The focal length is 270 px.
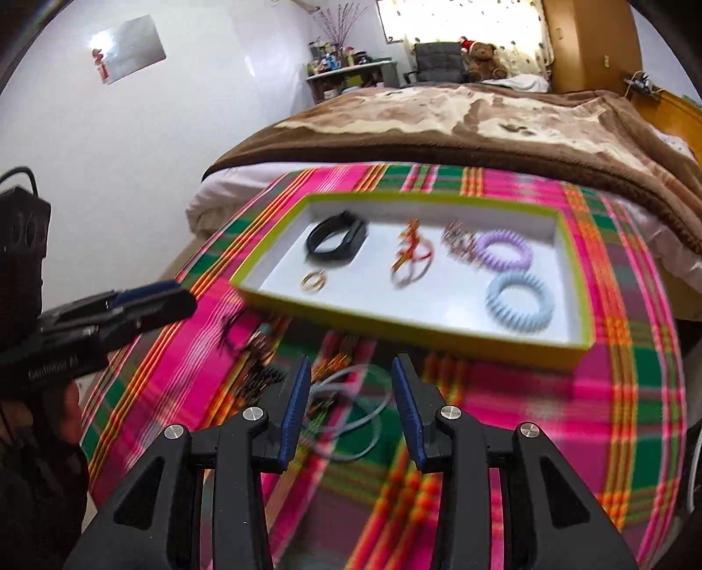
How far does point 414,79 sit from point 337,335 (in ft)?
8.23

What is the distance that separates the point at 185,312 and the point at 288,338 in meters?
0.09

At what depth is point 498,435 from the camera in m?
0.07

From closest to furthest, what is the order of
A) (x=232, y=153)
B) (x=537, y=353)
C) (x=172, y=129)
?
1. (x=537, y=353)
2. (x=232, y=153)
3. (x=172, y=129)

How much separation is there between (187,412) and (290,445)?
0.17m

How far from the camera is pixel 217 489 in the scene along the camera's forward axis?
46 millimetres

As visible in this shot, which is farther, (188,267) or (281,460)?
(188,267)

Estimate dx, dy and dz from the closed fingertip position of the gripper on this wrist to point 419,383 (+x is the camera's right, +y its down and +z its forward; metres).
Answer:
(0.025, -0.003, -0.034)

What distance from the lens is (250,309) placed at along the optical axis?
0.789ft

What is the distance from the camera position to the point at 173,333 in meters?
0.25

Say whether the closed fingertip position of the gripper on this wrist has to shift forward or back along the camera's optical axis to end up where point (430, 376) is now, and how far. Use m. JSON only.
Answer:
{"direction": "forward", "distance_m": 0.033}

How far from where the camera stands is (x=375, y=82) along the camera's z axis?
1883mm

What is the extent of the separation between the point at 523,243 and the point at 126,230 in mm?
1477

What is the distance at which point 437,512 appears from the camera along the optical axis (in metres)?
0.10

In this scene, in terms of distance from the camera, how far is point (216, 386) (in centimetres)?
19.2

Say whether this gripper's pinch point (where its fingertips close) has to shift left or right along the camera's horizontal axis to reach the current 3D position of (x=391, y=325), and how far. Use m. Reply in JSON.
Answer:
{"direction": "right", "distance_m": 0.024}

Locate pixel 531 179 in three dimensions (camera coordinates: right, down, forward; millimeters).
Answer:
(247, -155, 279)

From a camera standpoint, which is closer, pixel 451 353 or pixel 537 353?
pixel 537 353

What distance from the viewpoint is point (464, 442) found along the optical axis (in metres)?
0.06

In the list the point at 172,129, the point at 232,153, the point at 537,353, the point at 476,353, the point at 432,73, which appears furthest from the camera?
the point at 432,73

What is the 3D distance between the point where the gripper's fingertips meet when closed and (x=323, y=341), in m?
0.07

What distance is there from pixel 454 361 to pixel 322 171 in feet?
1.21

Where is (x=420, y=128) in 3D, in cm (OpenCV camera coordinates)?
(20.2, -47.1, 64.2)

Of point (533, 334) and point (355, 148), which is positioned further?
point (355, 148)

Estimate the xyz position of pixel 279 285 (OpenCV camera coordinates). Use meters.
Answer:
(-0.066, -0.009, 0.252)

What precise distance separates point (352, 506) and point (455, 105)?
1.23m

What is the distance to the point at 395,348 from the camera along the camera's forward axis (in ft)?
0.59
